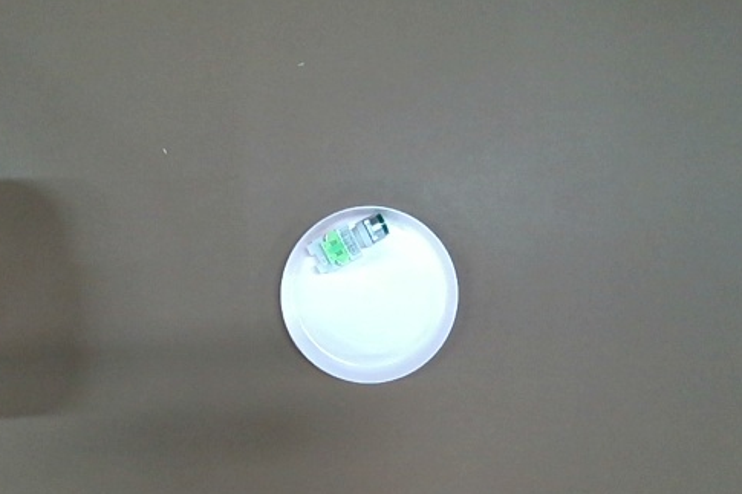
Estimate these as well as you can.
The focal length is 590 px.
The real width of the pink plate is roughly 0.186 m.
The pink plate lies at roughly 0.633 m from the camera.
